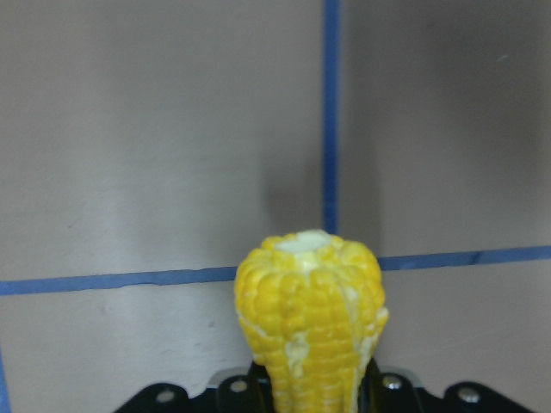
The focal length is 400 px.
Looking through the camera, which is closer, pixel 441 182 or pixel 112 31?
pixel 112 31

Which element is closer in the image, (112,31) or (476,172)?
(112,31)

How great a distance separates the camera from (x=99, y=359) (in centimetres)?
28.1

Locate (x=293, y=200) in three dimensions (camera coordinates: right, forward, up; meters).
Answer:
(0.010, 0.264, 0.005)

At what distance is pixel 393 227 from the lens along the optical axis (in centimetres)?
27.1

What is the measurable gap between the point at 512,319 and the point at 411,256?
3.66 inches

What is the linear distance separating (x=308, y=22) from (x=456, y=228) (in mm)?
166

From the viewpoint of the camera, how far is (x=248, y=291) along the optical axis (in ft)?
0.396

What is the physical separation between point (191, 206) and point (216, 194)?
0.018 m

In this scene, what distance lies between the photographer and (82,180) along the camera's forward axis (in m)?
0.255

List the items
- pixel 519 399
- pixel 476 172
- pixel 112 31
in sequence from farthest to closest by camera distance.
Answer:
pixel 519 399 > pixel 476 172 > pixel 112 31

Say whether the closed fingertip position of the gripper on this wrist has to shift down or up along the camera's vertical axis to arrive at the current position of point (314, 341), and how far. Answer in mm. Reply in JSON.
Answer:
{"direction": "up", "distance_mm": 21}

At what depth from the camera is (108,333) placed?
0.277 metres

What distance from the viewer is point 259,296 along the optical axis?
0.116 meters

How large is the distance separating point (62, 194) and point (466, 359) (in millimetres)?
305

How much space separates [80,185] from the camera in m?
0.255

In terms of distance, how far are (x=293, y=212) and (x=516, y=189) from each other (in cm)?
15.2

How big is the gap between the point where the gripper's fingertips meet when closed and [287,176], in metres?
0.127

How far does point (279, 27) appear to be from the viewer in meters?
0.241

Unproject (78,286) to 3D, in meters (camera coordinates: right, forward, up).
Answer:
(-0.134, 0.269, -0.053)

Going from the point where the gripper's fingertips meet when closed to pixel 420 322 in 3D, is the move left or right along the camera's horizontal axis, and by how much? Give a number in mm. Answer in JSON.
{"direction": "right", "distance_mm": 90}

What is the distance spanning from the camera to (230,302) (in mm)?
276

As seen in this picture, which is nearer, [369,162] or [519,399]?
[369,162]

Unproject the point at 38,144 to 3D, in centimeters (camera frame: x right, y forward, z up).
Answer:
(-15.0, 24.9, 4.0)

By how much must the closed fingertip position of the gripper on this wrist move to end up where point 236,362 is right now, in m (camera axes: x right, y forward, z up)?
(-0.042, 0.123, -0.052)

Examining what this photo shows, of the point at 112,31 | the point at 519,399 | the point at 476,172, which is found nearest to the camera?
the point at 112,31

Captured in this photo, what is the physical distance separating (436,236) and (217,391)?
20.6 centimetres
